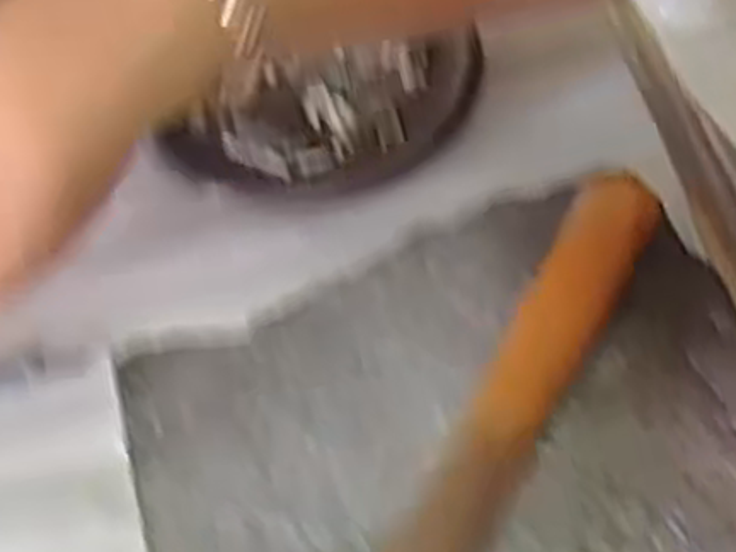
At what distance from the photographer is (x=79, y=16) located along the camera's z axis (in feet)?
0.94

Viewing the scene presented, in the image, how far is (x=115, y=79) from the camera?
0.950 feet

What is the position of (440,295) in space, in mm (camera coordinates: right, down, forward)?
(18, 5, 316)

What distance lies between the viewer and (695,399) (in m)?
0.29

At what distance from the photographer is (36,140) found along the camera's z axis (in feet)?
0.95

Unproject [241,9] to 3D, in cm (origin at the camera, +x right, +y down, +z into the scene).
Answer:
(-2.8, -6.0, 29.1)

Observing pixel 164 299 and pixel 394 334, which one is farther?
pixel 164 299

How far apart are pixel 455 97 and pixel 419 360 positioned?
0.439ft

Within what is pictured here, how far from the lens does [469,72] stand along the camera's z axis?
41.0cm

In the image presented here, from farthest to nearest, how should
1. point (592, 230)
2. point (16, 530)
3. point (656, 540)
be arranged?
point (16, 530) > point (592, 230) > point (656, 540)

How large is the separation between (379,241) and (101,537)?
11.9cm

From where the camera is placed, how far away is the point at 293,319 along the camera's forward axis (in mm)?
315

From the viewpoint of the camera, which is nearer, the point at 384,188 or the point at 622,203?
the point at 622,203

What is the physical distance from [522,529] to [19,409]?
0.554 feet

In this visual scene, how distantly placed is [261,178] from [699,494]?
0.613 feet

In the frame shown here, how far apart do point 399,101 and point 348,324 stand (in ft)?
0.41

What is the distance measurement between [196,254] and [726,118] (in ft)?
2.38

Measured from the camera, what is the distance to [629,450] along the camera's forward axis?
0.29 meters

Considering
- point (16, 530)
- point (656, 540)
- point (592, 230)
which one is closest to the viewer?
point (656, 540)

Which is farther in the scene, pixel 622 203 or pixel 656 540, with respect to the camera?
pixel 622 203

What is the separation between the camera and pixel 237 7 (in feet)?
0.95

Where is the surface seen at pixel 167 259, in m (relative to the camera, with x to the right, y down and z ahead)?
(-0.062, -0.005, 0.399)

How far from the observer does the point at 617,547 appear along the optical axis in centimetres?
27.5
